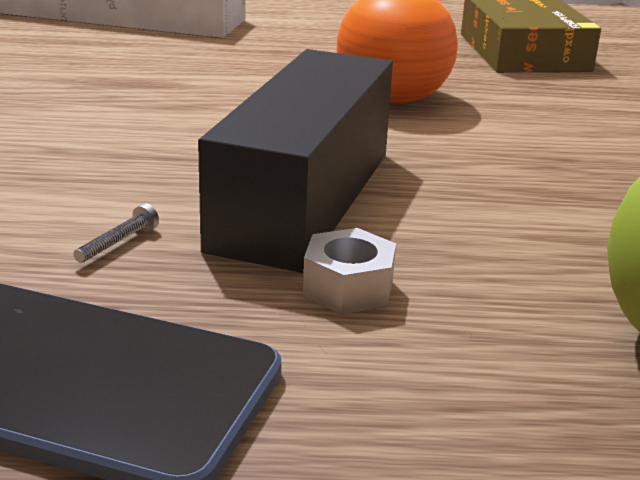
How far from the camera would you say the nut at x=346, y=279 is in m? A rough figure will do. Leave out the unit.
0.34
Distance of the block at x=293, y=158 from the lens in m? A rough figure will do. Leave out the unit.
0.35
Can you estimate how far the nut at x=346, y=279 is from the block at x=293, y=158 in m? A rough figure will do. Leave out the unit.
0.05
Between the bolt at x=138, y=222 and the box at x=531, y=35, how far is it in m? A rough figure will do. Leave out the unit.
0.31
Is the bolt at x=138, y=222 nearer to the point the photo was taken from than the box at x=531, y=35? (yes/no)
Yes
